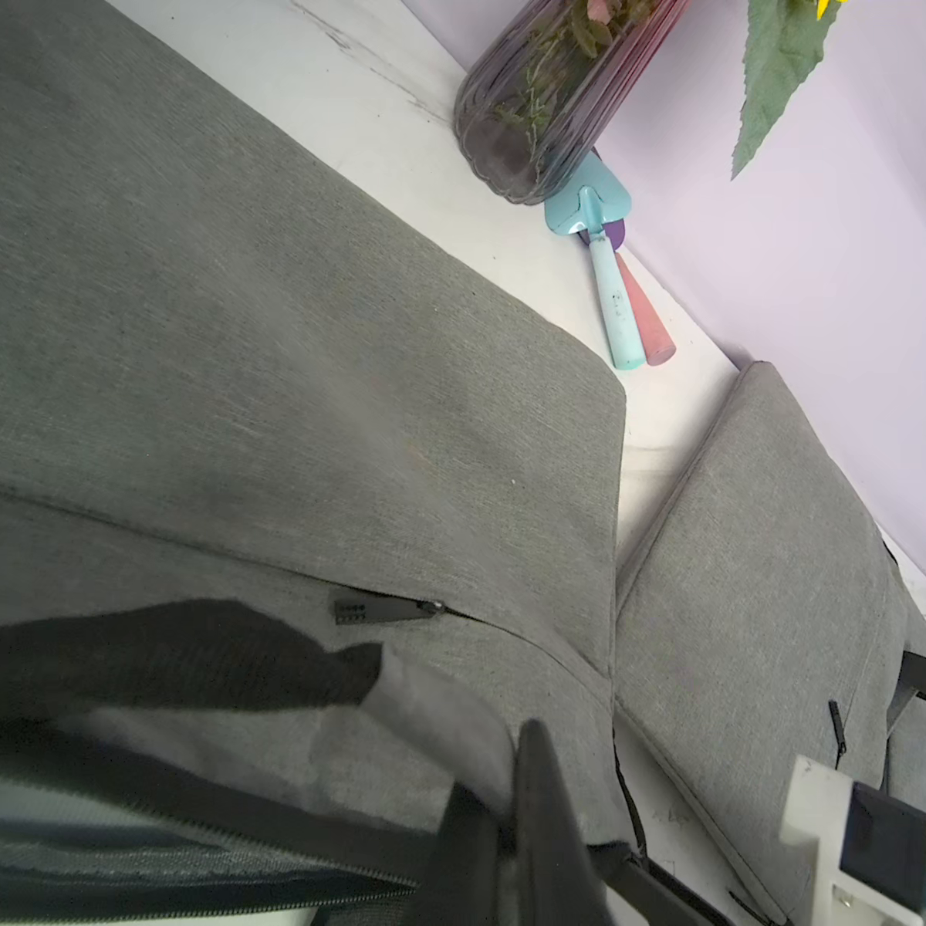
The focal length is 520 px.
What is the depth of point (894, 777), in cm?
44.0
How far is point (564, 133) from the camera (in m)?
0.370
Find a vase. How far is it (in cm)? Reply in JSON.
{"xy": [545, 88], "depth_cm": 36.7}
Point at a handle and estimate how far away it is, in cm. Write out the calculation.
Pixel: (627, 352)
Endpoints: (596, 231), (631, 369)
Apparent span = sqrt((631 - 596)**2 + (369 - 231)**2) = 142 px
Physical span ~ 11.3 cm
Depth = focal length * physical span / apparent span = 520 * 11.3 / 142 = 41.4 cm
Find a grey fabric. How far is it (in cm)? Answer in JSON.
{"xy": [766, 599], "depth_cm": 39.6}
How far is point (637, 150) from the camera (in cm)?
48.0
